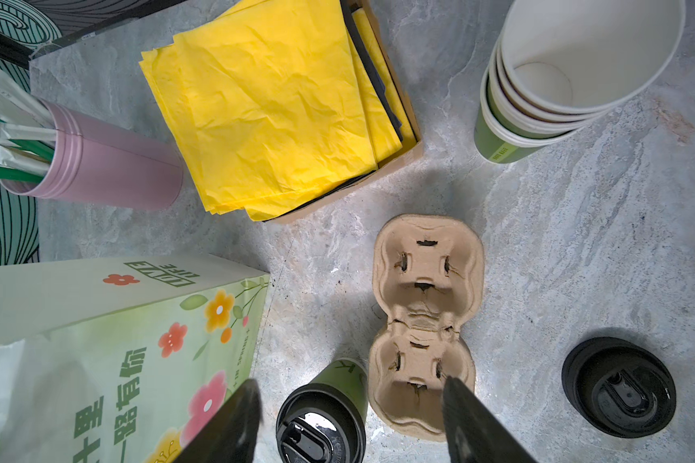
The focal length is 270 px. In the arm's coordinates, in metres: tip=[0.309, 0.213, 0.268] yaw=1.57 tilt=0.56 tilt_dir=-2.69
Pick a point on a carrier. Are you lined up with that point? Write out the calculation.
Carrier: at (421, 327)
Spot straight below the gripper: (398, 293)
Gap right in the image: about 0.024 m
Gap up in the image: about -0.029 m
Image right, in the arm's axes = (cos(yaw), sin(yaw)) = (cos(1.57), sin(1.57)) = (0.001, 1.000)
Image up, in the arm's axes = (-sin(yaw), cos(yaw)) = (-1.000, 0.001)
Move = gap right * image right + gap up * image up = 0.024 * (0.001, 1.000) + (-0.029) * (-1.000, 0.001) = (0.029, 0.024) m
New position = tip + move = (0.309, 0.213) + (0.029, 0.024) = (0.338, 0.237) m
Distance to move = sqrt(0.029^2 + 0.024^2) = 0.038 m
Lined up (within 0.02 m)? 0.038 >= 0.02, so no
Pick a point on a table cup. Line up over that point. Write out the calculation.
Table cup: at (320, 432)
Spot straight below the gripper: (398, 293)
Gap right in the image: about -0.065 m
Gap up in the image: about -0.108 m
Image right, in the arm's axes = (cos(yaw), sin(yaw)) = (cos(1.57), sin(1.57)) = (0.001, 1.000)
Image up, in the arm's axes = (-sin(yaw), cos(yaw)) = (-1.000, 0.001)
Move = gap right * image right + gap up * image up = -0.065 * (0.001, 1.000) + (-0.108) * (-1.000, 0.001) = (0.108, -0.065) m
New position = tip + move = (0.309, 0.213) + (0.108, -0.065) = (0.417, 0.148) m
Distance to move = sqrt(0.108^2 + (-0.065)^2) = 0.126 m
Lined up before the move (within 0.02 m)? 0.126 >= 0.02, so no
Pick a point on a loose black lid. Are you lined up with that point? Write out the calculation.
Loose black lid: at (618, 388)
Spot straight below the gripper: (398, 293)
Gap right in the image: about 0.210 m
Gap up in the image: about -0.083 m
Image right, in the arm's axes = (cos(yaw), sin(yaw)) = (cos(1.57), sin(1.57)) = (0.001, 1.000)
Image up, in the arm's axes = (-sin(yaw), cos(yaw)) = (-1.000, 0.001)
Move = gap right * image right + gap up * image up = 0.210 * (0.001, 1.000) + (-0.083) * (-1.000, 0.001) = (0.083, 0.210) m
New position = tip + move = (0.309, 0.213) + (0.083, 0.210) = (0.392, 0.423) m
Distance to move = sqrt(0.083^2 + 0.210^2) = 0.226 m
Lined up (within 0.02 m)? 0.226 >= 0.02, so no
